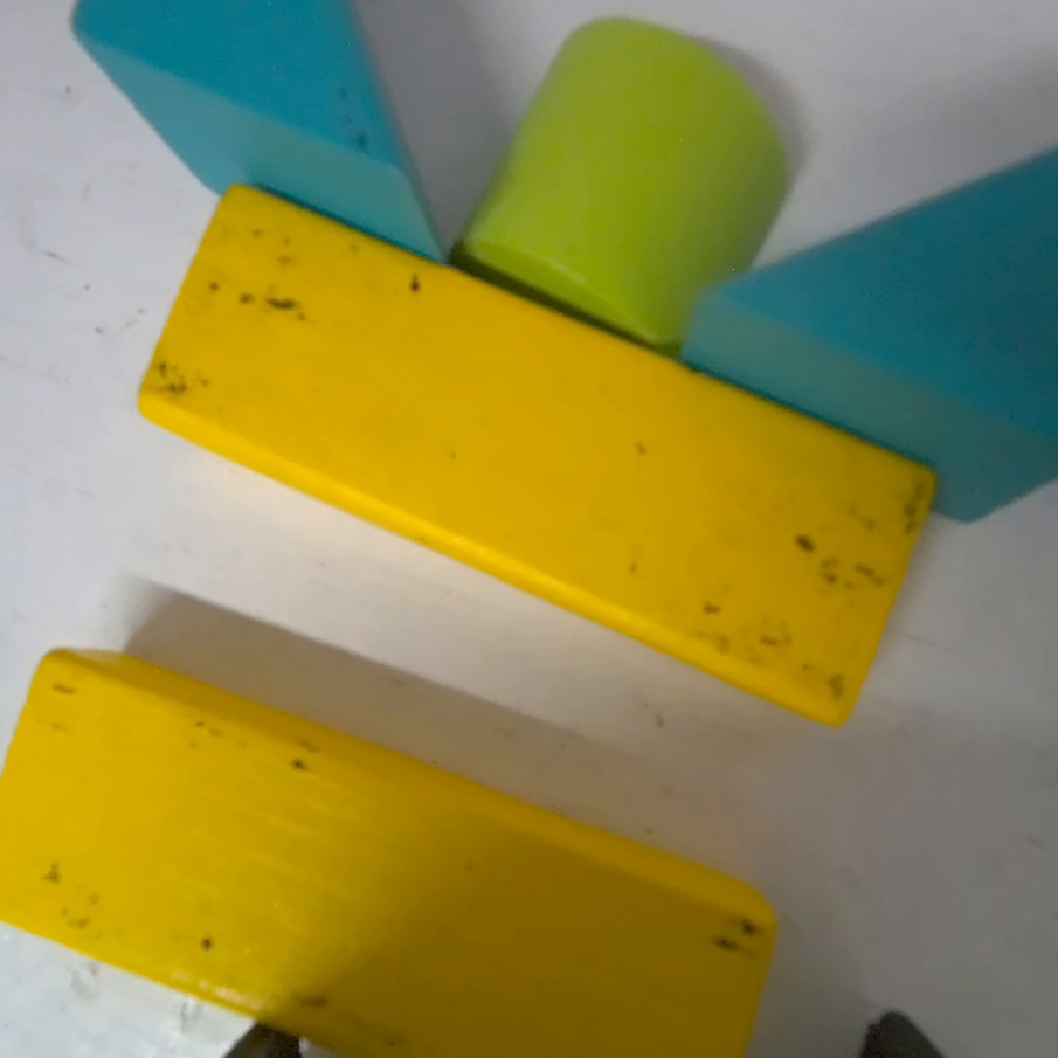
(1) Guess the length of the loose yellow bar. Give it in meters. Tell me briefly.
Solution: The maximum extent of the loose yellow bar is roughly 0.089m.
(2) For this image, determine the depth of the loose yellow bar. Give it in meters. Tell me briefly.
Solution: From where the picture was taken, the loose yellow bar is about 0.089m away.
